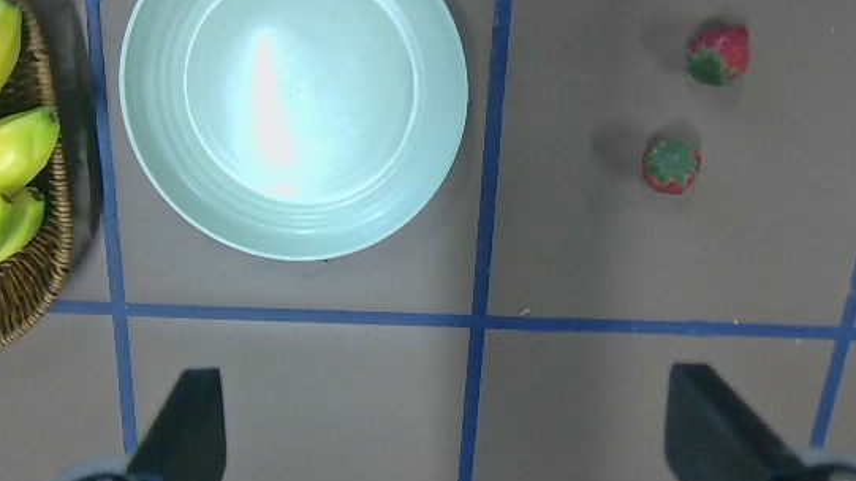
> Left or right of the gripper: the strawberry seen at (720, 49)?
Right, as far as I can tell.
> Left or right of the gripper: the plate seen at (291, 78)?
Left, as far as I can tell.
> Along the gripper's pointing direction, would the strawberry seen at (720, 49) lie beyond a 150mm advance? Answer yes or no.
Yes.
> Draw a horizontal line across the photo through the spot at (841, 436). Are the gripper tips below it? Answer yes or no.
No.
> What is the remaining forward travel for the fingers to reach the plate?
288mm along the approach axis.
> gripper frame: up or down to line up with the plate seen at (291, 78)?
It's up.
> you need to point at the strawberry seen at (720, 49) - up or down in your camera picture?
Up in the wrist-cam view.
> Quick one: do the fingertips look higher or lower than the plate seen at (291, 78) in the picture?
The fingertips are lower in the picture.
